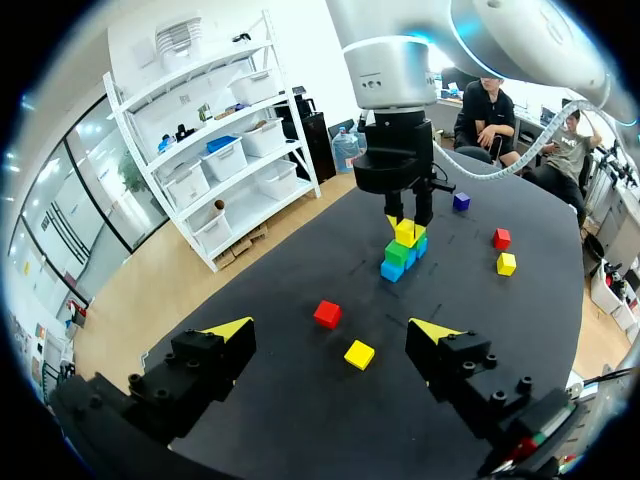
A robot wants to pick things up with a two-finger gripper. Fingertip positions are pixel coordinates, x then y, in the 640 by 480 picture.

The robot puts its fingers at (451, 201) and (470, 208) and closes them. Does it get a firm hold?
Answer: Yes

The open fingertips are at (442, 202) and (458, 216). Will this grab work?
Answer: No

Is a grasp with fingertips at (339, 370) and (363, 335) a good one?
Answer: Yes

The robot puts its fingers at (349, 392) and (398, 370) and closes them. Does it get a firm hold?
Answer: No

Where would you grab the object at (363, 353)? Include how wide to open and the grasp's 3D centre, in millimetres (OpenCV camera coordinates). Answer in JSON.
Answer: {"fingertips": [[345, 349], [376, 366]], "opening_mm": 53, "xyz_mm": [44, 162, 268]}

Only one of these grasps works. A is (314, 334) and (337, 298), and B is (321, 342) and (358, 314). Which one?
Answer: A

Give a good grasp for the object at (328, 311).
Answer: [[310, 329], [344, 301]]

